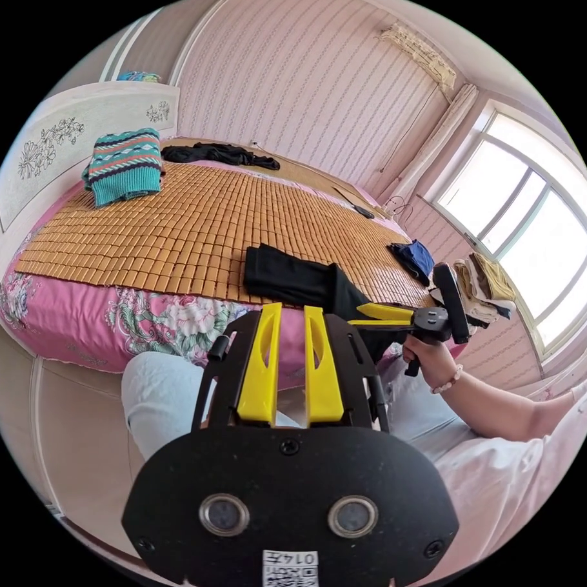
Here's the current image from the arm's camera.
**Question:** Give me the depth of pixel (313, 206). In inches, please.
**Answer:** approximately 28.7 inches

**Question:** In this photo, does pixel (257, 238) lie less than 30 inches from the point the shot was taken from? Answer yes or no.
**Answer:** yes

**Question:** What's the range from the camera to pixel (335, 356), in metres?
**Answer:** approximately 0.082 metres

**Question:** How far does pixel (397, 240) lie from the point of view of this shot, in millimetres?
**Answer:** approximately 954 millimetres

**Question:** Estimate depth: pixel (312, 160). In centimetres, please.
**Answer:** approximately 143.6 centimetres

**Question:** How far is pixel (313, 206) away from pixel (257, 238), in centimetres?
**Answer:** approximately 42.4 centimetres

